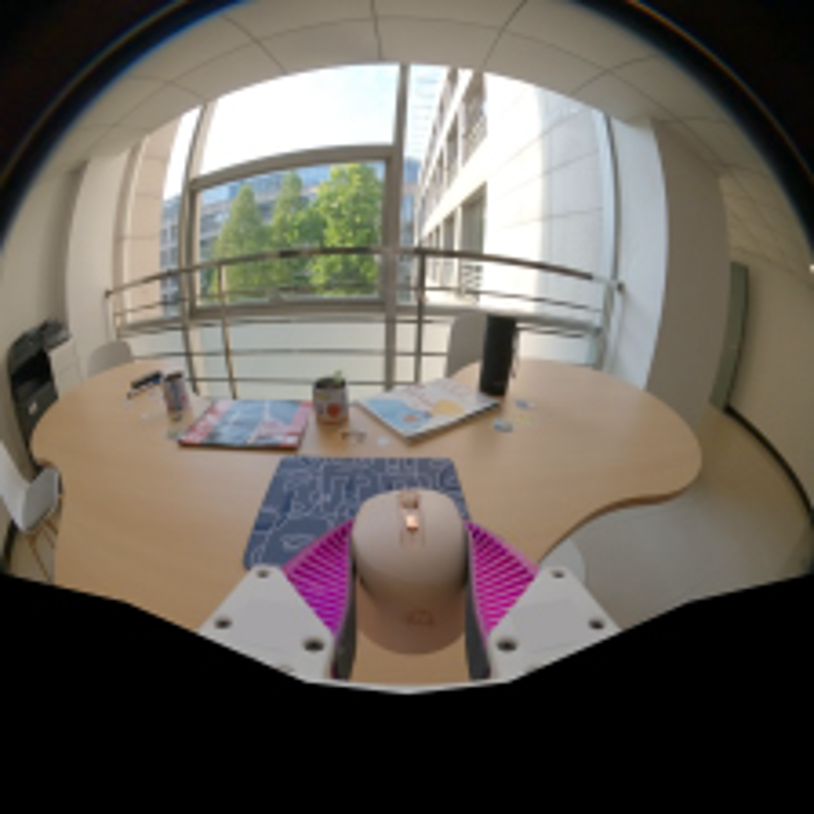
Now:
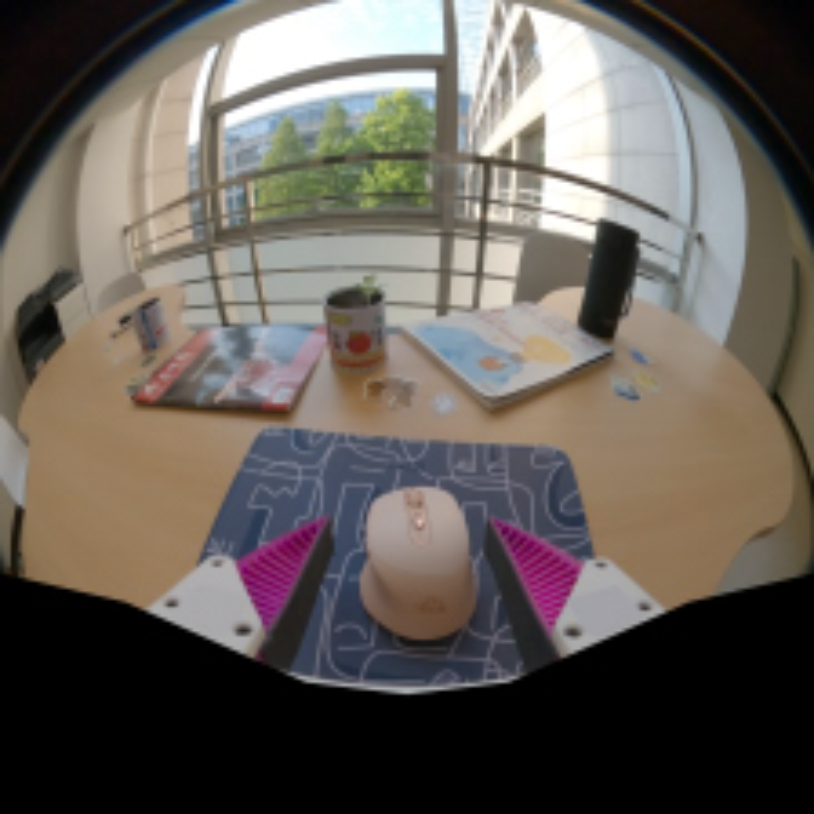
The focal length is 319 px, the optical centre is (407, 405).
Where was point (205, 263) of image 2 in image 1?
[179, 339]
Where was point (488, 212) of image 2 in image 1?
[425, 298]
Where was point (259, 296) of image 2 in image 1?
[230, 373]
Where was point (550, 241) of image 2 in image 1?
[474, 321]
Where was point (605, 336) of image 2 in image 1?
[497, 393]
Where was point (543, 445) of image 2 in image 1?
[438, 456]
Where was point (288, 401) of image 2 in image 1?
[296, 442]
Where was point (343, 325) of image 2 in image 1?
[324, 400]
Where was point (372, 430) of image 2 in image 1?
[344, 455]
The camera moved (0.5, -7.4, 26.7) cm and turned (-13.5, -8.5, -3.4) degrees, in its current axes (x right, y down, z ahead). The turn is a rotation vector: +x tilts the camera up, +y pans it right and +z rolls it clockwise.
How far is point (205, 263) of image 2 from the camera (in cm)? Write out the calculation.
Match in image 1: (179, 339)
Lens distortion: too large to triangulate
Estimated depth: about 173.4 cm
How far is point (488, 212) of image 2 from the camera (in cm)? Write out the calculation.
Match in image 1: (425, 298)
Lens distortion: too large to triangulate
Estimated depth: about 134.6 cm
